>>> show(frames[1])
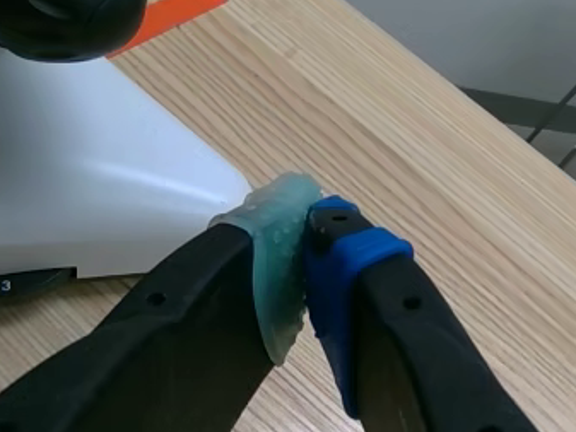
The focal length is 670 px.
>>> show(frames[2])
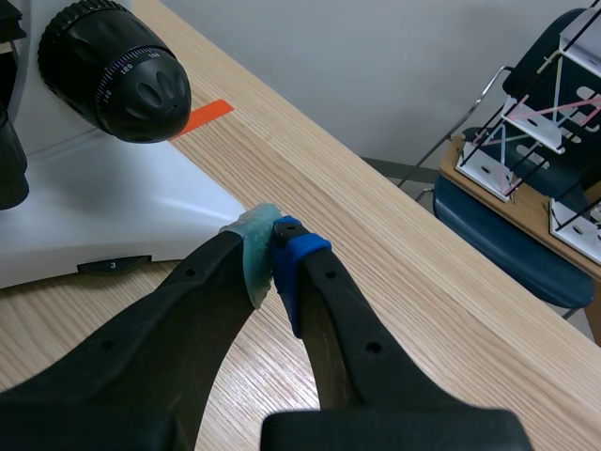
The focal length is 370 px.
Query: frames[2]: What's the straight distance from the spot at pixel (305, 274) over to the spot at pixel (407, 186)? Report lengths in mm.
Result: 1391 mm.
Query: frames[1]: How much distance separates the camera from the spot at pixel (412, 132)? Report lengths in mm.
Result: 369 mm.
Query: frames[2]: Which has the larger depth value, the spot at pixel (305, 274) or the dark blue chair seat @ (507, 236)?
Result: The dark blue chair seat @ (507, 236).
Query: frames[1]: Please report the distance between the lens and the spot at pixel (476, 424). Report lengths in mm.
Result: 68 mm.
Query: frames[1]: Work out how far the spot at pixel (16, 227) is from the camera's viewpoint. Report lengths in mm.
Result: 231 mm.
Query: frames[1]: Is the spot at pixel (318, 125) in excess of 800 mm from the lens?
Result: No.
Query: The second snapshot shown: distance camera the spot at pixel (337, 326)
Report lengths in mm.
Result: 74 mm.
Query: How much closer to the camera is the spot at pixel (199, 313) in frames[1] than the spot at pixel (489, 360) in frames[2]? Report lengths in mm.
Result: 216 mm.
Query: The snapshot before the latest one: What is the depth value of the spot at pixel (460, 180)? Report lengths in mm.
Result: 356 mm.
